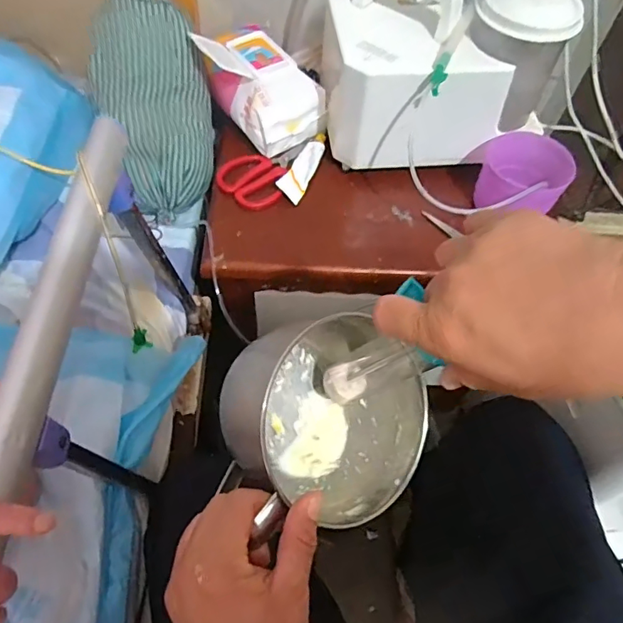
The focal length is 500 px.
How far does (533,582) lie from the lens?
48.0 cm

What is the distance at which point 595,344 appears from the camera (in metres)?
0.20

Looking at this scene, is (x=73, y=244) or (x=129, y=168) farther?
(x=129, y=168)

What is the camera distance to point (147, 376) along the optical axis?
57.1 cm

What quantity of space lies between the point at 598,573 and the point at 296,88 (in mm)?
641

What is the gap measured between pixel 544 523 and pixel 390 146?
0.46 m

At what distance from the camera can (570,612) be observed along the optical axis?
45.6cm

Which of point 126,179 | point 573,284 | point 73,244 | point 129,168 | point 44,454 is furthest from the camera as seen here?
point 129,168

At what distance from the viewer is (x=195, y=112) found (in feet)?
2.22

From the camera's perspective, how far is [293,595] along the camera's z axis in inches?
11.00

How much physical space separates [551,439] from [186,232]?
526mm

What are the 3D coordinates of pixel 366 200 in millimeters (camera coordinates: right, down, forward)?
(75, -151, 677)

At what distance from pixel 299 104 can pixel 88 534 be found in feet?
1.81

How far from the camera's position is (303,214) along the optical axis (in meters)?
0.66

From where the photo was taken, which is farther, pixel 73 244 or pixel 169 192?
pixel 169 192

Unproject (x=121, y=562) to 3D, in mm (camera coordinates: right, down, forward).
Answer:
(-183, 242, 480)

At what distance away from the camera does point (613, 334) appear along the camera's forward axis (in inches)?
7.65

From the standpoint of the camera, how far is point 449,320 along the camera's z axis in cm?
23.5

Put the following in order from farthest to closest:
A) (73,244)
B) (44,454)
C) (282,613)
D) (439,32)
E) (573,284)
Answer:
(439,32) → (73,244) → (44,454) → (282,613) → (573,284)

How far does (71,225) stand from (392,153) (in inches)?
16.06

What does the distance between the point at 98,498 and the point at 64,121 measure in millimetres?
471

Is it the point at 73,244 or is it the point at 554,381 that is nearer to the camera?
the point at 554,381

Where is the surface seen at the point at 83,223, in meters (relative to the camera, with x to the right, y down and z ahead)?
(-0.186, -0.072, 0.408)
